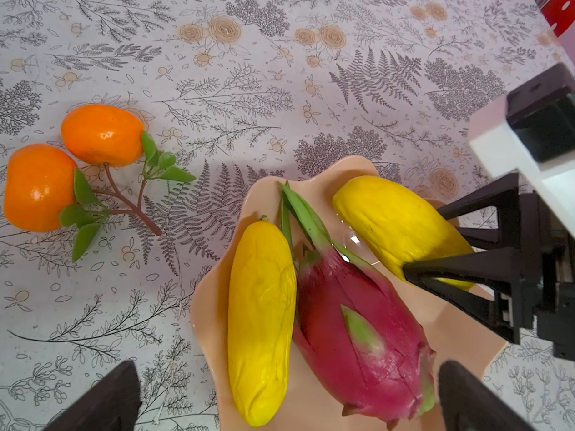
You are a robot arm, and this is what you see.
In this gripper camera view, is the yellow fruit at <263, 290> narrow enough to fit between fingers that open to 0.9 inches? no
If the magenta dragon fruit at <356, 334> stays put, which way does the yellow fruit at <263, 290> go to reach it, right or left? right
